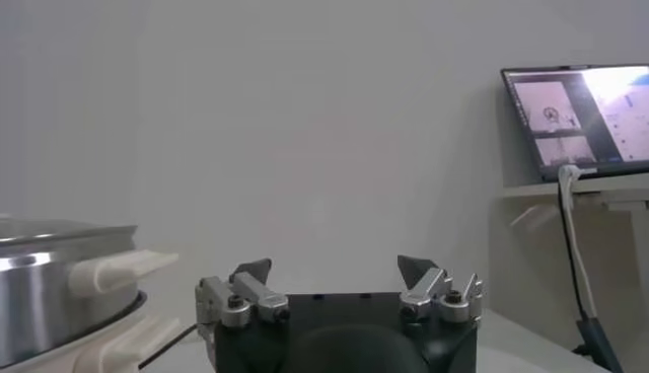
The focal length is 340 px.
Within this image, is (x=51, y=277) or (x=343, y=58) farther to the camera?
(x=343, y=58)

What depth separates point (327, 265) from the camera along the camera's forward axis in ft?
2.063

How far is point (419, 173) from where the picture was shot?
65.1cm

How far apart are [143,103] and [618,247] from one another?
0.925 m

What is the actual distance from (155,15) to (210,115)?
20.7 centimetres

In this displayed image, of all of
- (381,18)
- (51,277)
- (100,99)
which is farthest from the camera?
(381,18)

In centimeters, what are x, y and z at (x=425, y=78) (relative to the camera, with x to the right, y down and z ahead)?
(19.6, -22.6, 66.1)

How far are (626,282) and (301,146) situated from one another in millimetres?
666

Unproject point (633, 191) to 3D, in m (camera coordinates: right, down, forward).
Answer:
(0.427, -0.002, 0.460)

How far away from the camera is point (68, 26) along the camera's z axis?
58.8cm

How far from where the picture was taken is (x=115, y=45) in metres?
0.597

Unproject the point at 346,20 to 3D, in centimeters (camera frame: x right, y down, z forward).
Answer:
(3.8, -33.4, 64.7)

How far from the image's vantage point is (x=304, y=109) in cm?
63.2

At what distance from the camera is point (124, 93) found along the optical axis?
1.960 feet

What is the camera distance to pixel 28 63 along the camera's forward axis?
1.903ft

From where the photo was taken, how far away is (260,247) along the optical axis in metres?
0.618

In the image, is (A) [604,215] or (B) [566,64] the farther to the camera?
(B) [566,64]

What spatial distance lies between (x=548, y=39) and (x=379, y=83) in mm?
383

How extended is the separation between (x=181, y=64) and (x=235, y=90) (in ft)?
0.359

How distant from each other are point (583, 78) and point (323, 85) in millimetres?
530

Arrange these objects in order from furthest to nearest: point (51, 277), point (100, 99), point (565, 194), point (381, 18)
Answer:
1. point (381, 18)
2. point (100, 99)
3. point (565, 194)
4. point (51, 277)

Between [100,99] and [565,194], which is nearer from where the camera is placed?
[565,194]

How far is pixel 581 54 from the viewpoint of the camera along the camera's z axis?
699mm
